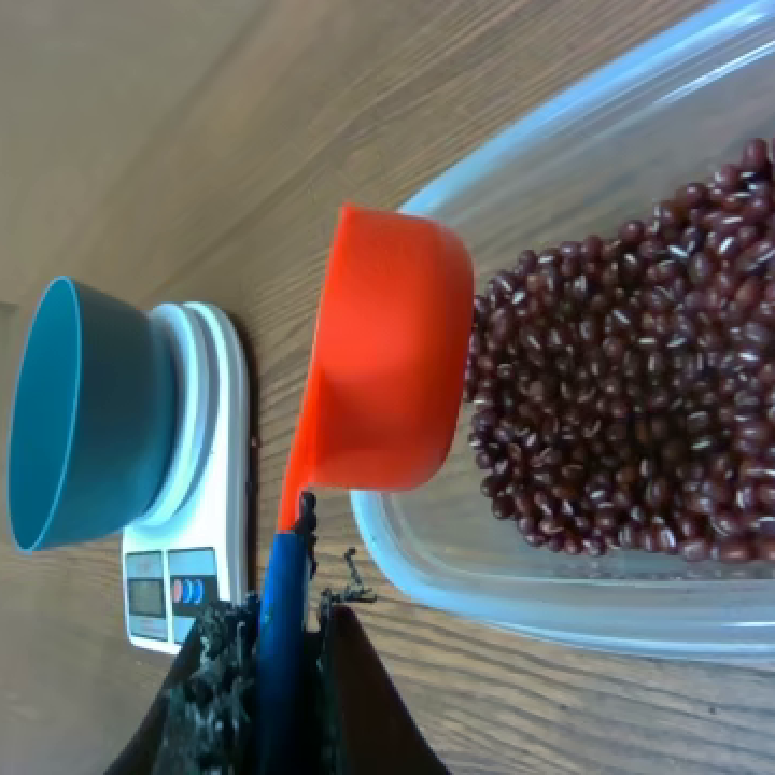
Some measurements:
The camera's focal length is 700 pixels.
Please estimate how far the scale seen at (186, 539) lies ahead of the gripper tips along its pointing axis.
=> 26.5 centimeters from the fingertips.
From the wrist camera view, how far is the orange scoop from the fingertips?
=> approx 5.6 centimeters
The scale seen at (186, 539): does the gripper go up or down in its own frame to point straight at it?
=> The gripper should go down.
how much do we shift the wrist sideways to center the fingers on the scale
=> That's 7.0 centimeters left.
